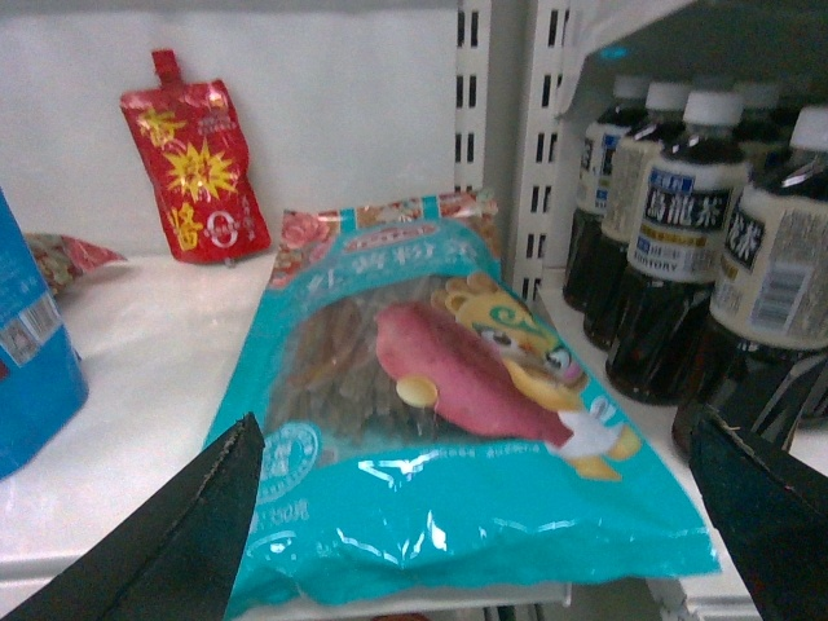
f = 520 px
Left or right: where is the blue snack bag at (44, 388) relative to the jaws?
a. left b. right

a.

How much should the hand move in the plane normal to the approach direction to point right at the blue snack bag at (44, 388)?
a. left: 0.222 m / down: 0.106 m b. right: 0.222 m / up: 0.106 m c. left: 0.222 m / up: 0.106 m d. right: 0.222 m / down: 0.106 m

a.

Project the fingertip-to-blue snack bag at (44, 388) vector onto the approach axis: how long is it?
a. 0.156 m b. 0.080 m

a.

